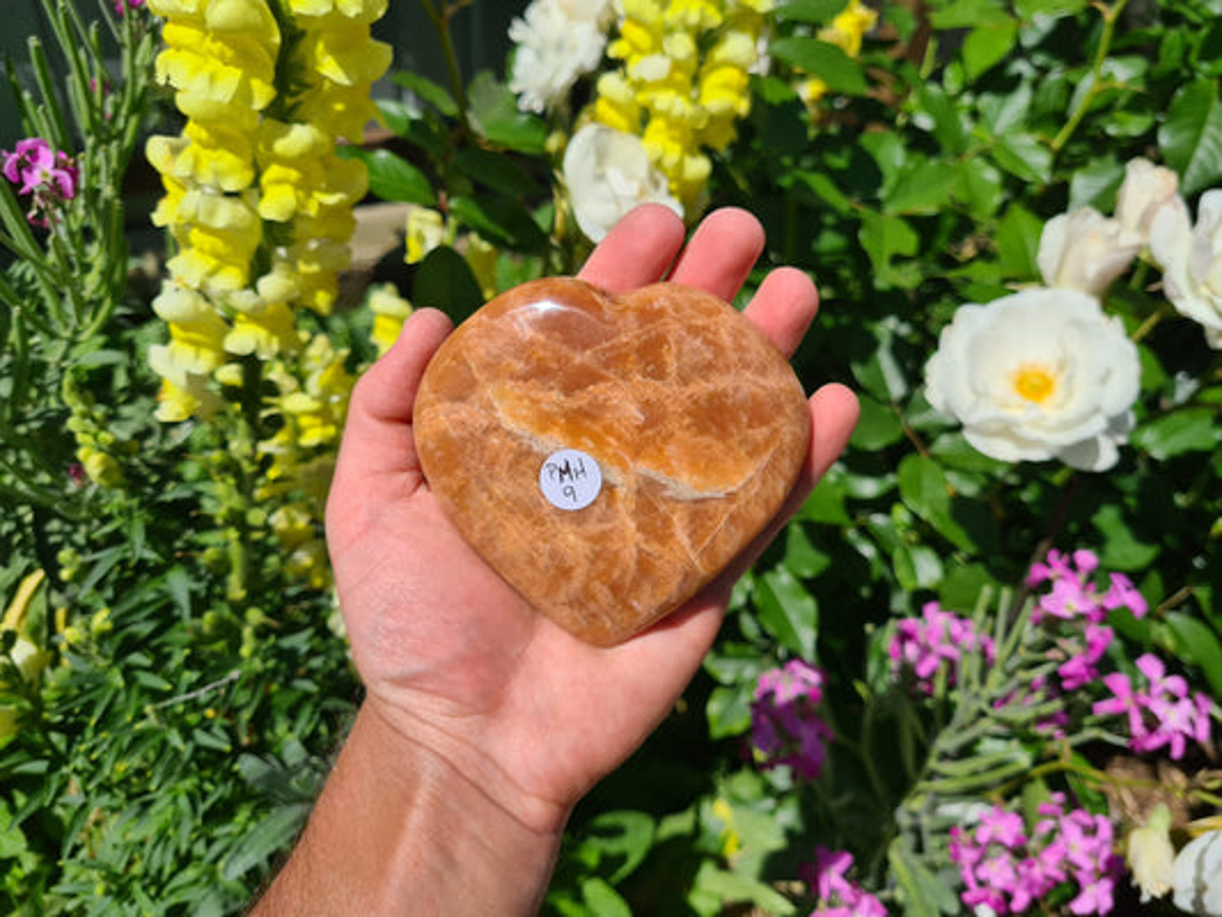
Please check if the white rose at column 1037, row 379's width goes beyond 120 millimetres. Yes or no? no
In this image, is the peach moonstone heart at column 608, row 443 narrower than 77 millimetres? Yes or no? no
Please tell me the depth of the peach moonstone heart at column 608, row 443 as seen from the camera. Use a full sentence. The z-distance from the camera to the peach moonstone heart at column 608, row 443 is 407 millimetres.
